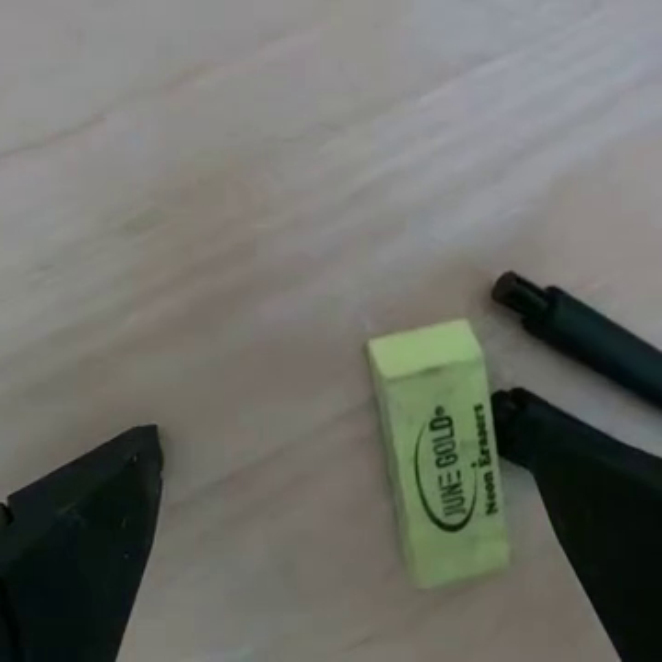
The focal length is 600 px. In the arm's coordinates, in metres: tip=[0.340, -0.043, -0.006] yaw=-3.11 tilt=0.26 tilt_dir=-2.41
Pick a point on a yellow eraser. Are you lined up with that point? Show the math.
Yellow eraser: pixel (427, 359)
Going straight down, the gripper lands at: (337, 433)
Error right in the image ~ 0.015 m
Error up in the image ~ 0.016 m
Image right, in the arm's axes = (cos(yaw), sin(yaw)) = (cos(-3.11), sin(-3.11)) = (-1.000, -0.032)
Image up, in the arm's axes = (-sin(yaw), cos(yaw)) = (0.032, -1.000)
Move = error right * image right + error up * image up = 0.015 * (-1.000, -0.032) + 0.016 * (0.032, -1.000) = (-0.014, -0.016) m
New position = tip + move = (0.340, -0.043) + (-0.014, -0.016) = (0.326, -0.059) m
Length of the move = sqrt((-0.014)**2 + (-0.016)**2) = 0.021 m
Lined up (within 0.02 m)? 0.021 >= 0.02, so no
